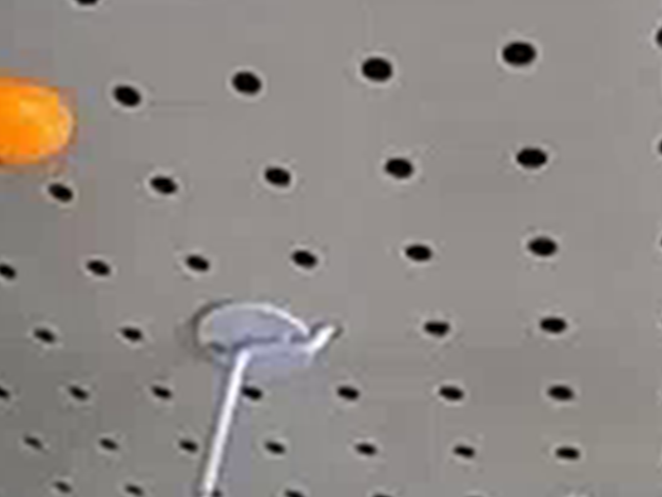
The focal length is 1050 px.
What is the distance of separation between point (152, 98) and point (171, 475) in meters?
0.170

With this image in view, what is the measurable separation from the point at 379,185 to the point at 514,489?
13.3 centimetres

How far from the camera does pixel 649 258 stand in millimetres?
261

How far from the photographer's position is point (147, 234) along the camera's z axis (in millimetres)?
275

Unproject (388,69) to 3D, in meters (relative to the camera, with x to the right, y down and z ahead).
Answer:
(0.012, -0.039, 0.226)

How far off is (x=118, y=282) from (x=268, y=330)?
0.143 feet

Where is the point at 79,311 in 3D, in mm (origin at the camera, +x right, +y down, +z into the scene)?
(-74, 19, 303)

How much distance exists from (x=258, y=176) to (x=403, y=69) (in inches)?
1.89

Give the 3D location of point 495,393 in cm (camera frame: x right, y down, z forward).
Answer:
(4.4, 3.9, 30.8)

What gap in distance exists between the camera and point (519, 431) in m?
0.319

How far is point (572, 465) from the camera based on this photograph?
330 millimetres

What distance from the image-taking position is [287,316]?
0.291m

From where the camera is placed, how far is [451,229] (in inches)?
10.27

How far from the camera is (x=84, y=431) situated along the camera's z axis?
1.158 ft

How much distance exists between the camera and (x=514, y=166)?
0.799 feet

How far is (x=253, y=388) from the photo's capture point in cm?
32.1

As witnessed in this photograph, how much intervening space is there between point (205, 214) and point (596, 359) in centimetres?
10.9

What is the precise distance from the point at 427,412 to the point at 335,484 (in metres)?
0.054
